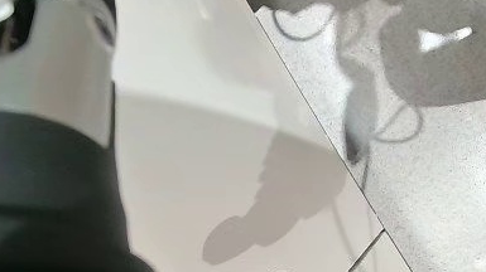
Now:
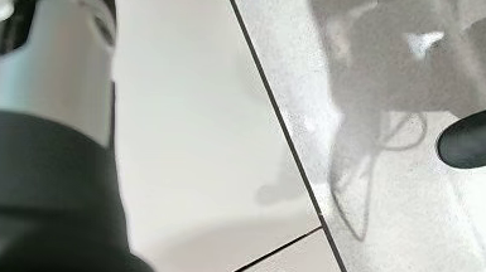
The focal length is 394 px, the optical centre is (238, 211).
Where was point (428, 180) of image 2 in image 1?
[485, 167]
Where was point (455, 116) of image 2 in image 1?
out of view
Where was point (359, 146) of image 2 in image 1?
[405, 143]
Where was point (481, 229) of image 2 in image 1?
out of view
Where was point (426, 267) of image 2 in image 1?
out of view
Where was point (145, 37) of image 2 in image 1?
[206, 76]
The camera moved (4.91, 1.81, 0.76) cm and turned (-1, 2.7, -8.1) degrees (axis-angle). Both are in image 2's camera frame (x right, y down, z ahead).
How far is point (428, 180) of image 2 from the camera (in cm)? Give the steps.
In image 1: (485, 167)
Lens distortion: too large to triangulate
Depth ~ 53.5 cm
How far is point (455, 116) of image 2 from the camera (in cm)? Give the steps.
In image 1: out of view, so can't triangulate
Depth ~ 51.3 cm
